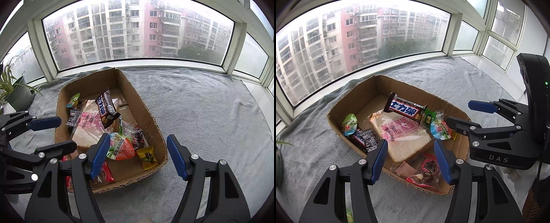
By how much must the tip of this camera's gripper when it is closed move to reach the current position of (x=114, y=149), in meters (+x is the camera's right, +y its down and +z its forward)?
(-0.034, 0.021, 0.006)

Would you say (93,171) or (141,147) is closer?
(93,171)

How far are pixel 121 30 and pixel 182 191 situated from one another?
480 millimetres

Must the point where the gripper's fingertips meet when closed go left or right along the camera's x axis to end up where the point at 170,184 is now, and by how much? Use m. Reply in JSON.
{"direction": "right", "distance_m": 0.058}

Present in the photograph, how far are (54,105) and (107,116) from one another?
0.846ft

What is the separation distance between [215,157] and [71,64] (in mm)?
588

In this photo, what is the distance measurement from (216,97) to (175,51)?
0.804 feet

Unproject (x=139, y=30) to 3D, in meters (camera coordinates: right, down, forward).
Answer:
(0.007, -0.278, 0.305)

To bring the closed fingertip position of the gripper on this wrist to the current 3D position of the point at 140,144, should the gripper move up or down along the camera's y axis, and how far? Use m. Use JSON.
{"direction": "down", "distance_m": 0.022}

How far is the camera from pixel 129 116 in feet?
0.800

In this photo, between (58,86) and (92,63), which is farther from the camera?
(92,63)

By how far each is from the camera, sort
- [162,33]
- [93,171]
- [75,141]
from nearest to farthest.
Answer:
[93,171] < [75,141] < [162,33]

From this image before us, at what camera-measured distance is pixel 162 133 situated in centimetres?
21.7

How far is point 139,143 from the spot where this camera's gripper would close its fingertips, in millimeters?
39

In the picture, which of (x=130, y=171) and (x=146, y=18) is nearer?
(x=130, y=171)

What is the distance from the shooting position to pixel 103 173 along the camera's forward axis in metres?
0.151

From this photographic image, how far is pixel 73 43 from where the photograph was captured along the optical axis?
0.299m

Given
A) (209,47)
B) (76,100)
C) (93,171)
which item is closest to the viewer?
(93,171)

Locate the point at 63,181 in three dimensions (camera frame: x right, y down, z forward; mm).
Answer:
(-60, 59, 54)

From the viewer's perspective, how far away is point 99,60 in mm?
379

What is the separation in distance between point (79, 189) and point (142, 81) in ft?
1.055

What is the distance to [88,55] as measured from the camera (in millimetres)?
355

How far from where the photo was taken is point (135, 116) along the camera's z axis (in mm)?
231

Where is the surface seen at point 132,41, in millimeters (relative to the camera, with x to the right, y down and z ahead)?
(-19, -247, 337)

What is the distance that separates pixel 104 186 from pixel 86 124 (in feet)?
0.390

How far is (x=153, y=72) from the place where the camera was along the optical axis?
0.367 m

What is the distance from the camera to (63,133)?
0.574ft
